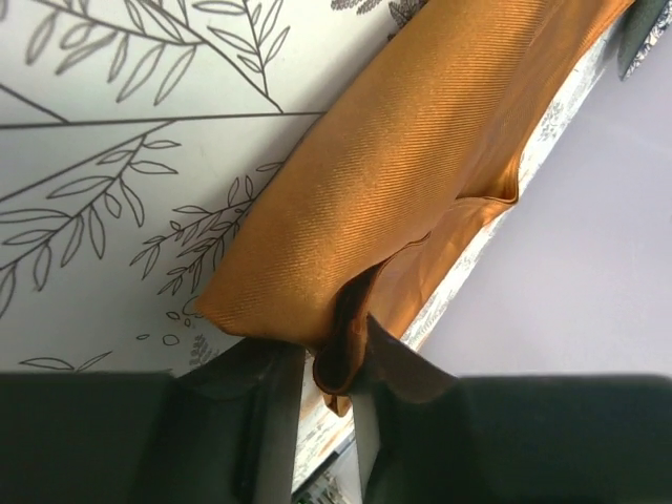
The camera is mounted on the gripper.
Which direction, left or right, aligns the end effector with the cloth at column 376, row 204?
right
